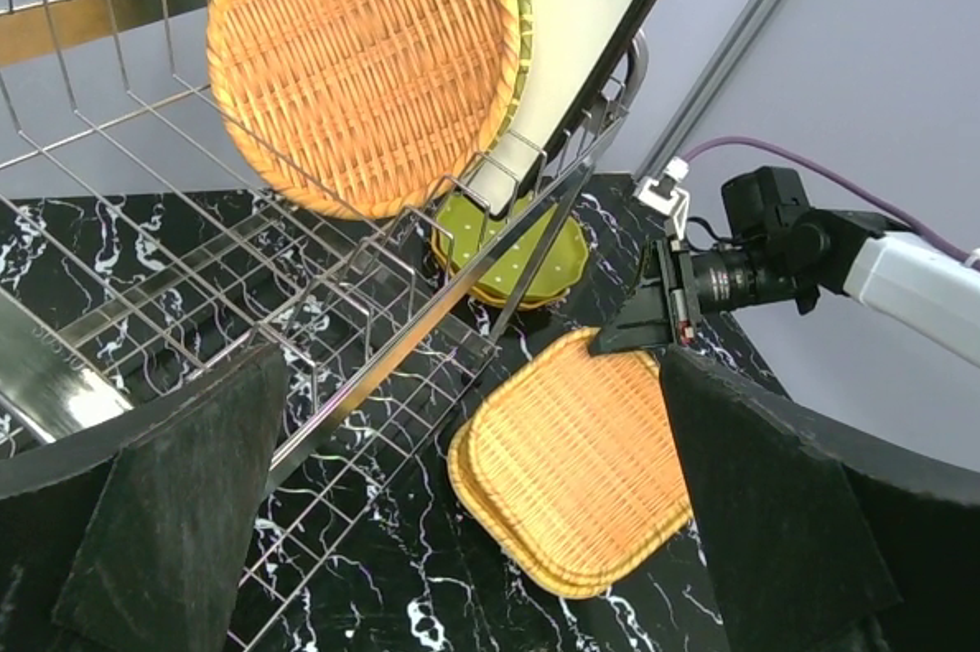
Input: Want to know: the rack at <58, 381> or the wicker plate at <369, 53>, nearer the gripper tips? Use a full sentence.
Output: Of the rack and the wicker plate at <369, 53>, the one with less distance to the fingertips is the rack.
